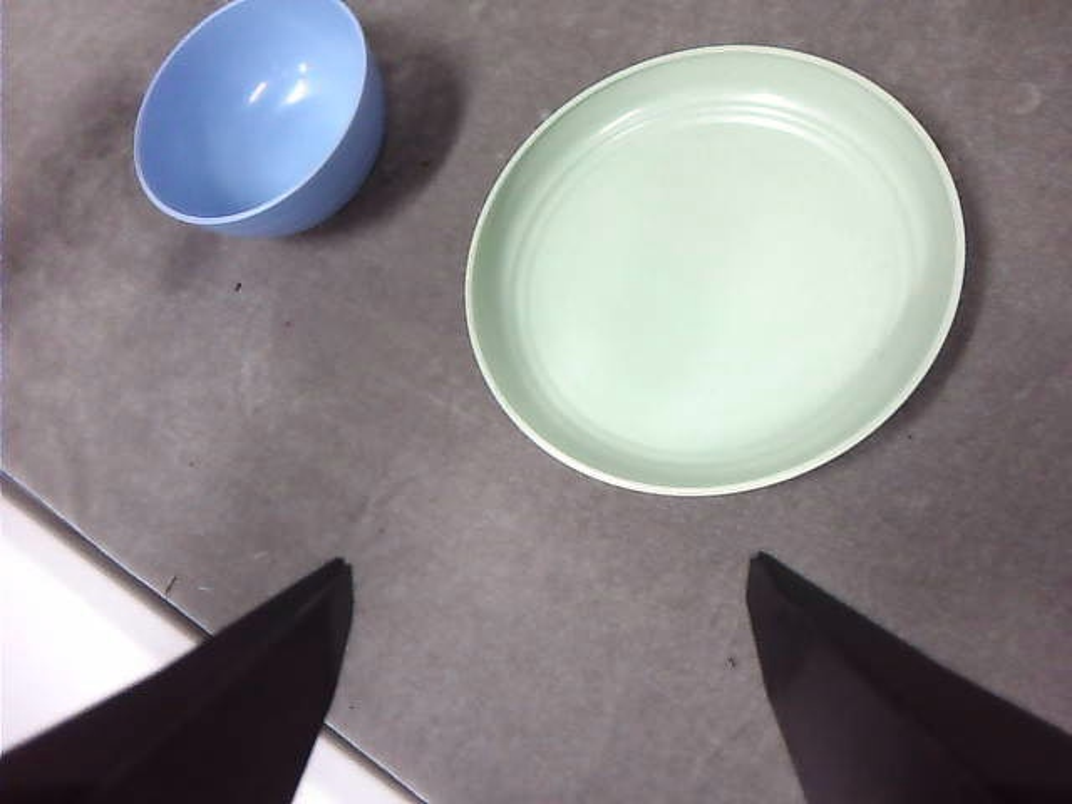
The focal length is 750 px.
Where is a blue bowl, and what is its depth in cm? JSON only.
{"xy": [257, 113], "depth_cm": 43.0}
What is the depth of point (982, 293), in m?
0.30
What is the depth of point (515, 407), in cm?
31.9
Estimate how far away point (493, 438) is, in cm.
34.3
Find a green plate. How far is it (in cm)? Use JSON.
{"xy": [719, 263], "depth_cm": 33.1}
